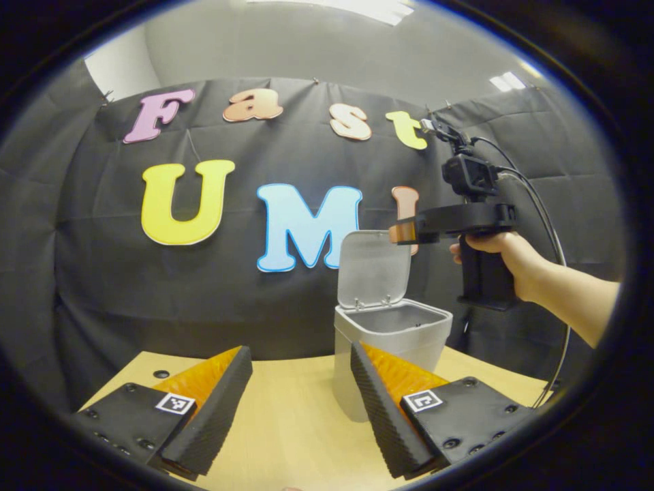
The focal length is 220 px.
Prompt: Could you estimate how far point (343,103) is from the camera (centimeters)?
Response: 85.7 centimeters

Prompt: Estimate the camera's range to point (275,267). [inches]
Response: 28.2 inches

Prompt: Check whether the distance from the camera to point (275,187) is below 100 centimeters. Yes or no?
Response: Yes

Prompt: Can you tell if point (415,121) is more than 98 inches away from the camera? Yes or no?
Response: No

